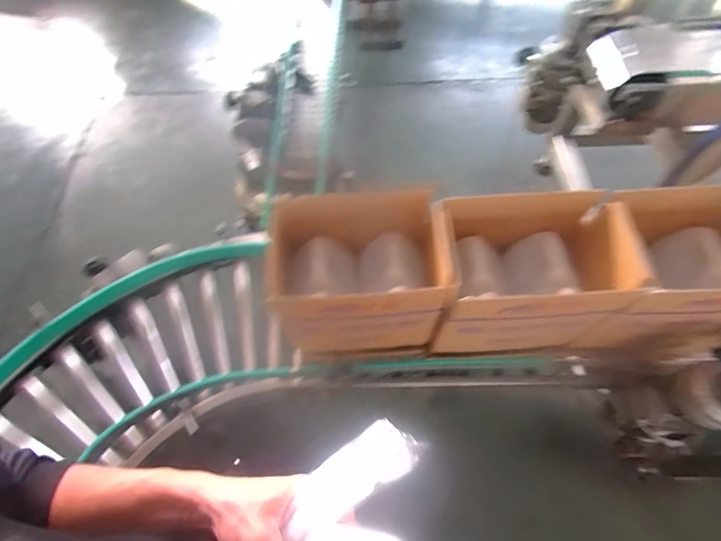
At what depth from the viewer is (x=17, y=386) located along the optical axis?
3.473 ft

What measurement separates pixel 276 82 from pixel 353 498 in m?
1.61

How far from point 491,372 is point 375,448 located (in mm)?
855

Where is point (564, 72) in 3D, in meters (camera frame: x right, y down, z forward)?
(0.666, -0.649, 1.271)

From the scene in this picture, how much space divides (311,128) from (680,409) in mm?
1412

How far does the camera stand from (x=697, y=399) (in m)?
0.78

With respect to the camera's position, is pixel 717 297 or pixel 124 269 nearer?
pixel 717 297

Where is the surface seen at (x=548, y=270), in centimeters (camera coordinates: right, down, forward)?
(44.2, -0.1, 91.3)

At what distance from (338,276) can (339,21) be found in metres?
1.52

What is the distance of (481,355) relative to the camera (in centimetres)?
105.5

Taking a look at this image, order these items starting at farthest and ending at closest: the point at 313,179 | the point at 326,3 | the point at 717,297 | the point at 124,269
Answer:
the point at 326,3, the point at 313,179, the point at 124,269, the point at 717,297

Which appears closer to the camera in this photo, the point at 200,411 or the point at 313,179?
the point at 200,411

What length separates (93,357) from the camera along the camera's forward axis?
1.29 m

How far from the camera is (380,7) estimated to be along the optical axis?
7.383ft

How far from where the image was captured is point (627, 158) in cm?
191.7

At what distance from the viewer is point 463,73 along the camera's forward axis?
215.9cm

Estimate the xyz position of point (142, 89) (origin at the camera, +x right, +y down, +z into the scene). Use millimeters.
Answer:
(-1074, -893, 1912)

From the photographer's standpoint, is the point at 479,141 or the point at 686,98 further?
the point at 479,141

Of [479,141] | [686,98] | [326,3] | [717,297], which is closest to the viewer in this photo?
[717,297]

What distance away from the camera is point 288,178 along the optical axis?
1.49m

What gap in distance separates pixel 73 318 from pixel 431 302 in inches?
40.68

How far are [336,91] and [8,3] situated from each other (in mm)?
1369

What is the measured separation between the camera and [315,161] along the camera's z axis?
4.977ft
